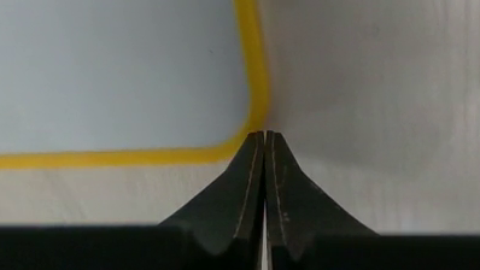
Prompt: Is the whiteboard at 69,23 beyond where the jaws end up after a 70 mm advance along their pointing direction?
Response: No

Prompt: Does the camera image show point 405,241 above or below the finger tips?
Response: Below

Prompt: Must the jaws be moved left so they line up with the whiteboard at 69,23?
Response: Yes

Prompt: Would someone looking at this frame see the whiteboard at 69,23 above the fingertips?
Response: Yes

